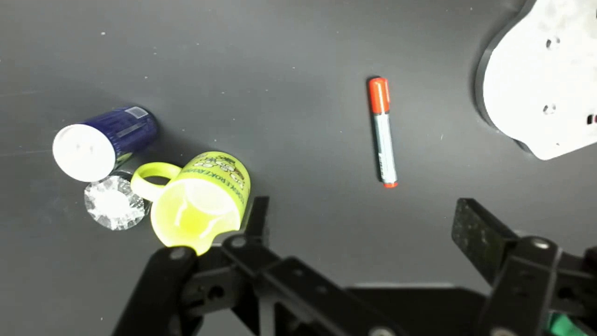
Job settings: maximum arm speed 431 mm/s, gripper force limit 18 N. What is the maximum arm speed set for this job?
431 mm/s
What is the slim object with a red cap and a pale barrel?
It is a marker pen.
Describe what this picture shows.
A dark surface holds a yellow-green mug, a dark blue cylindrical container, a clear faceted object and a red-capped marker, with a white plate-like part at the upper right and black gripper parts along the bottom.
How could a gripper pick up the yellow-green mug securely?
By its handle or rim, gently.
State how much farther from the camera the marker @ (384, 135) is than pixel (274, 276). Roughly is fine.
31 cm
Need depth of the mug @ (217, 174) from the camera. Roughly is fine.
35 cm
